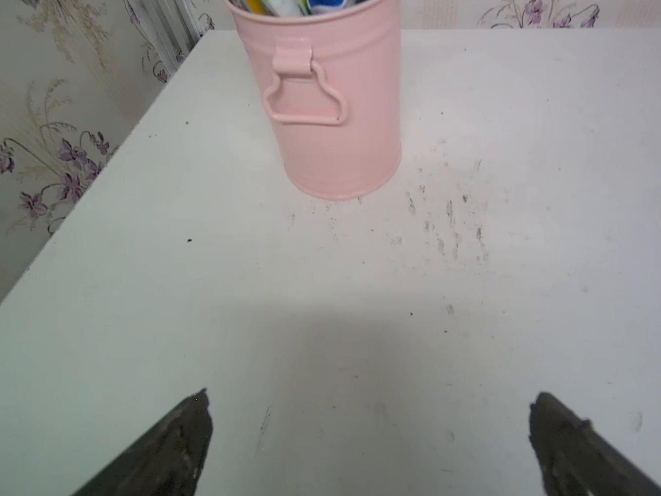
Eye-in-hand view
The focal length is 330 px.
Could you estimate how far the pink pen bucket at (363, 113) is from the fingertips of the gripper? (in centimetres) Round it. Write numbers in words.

Fourteen centimetres

